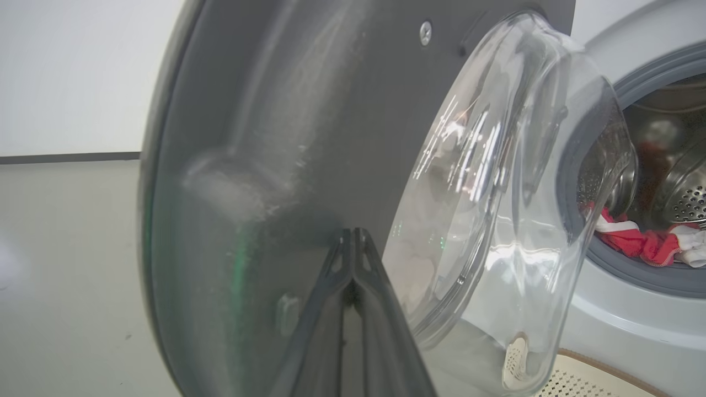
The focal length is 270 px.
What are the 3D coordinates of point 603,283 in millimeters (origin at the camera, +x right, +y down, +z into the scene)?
(414, 120, 429)

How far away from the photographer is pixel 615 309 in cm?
42.9

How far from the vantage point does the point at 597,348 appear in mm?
462

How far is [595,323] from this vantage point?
0.447 metres

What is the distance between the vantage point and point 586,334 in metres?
0.464

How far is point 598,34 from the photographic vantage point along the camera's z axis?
0.313m

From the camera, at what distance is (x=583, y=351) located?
1.572 ft

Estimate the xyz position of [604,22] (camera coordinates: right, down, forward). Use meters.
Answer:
(0.304, -0.230, 0.304)

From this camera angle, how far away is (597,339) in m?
0.454

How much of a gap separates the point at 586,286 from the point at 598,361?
0.154 m

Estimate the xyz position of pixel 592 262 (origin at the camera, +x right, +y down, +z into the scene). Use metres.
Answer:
(0.393, 0.084, 0.429)

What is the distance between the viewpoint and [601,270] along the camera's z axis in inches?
16.72

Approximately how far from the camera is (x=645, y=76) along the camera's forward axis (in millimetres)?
311
